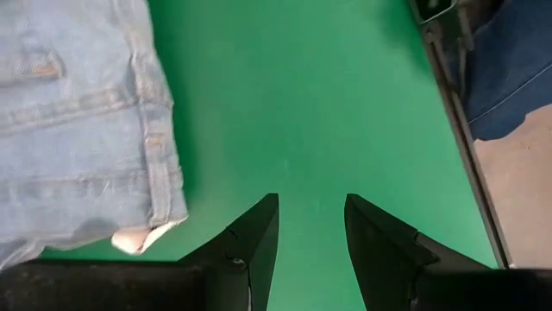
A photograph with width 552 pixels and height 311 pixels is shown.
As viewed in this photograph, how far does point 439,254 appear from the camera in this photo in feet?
0.200

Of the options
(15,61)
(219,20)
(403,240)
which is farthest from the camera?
(219,20)

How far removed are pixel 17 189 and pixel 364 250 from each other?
218mm

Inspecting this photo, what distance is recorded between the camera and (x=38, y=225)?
0.614 ft

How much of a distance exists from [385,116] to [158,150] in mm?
223

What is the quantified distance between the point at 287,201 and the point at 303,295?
0.100 meters

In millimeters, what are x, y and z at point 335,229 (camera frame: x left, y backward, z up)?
(-60, -290, -74)

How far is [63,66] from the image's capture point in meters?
0.167

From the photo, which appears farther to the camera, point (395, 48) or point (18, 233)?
point (395, 48)

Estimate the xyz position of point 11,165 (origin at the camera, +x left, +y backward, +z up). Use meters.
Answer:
(0.170, -0.176, -0.005)

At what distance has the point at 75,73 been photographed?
0.170 metres

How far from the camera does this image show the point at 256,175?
272 millimetres

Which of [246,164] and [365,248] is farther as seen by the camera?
[246,164]

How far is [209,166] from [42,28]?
0.494 ft

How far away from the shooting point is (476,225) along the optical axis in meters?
0.323

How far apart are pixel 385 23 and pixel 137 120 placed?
0.255 metres

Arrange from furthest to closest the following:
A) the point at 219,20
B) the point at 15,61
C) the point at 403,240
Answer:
the point at 219,20 > the point at 15,61 > the point at 403,240

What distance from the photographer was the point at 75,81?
6.73 inches

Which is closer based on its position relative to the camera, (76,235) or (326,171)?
(76,235)

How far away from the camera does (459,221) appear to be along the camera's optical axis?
1.044 feet

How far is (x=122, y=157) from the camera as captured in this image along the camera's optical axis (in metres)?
0.187

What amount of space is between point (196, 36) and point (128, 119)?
113 millimetres

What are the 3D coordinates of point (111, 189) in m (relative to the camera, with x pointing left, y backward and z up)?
(0.113, -0.187, -0.021)
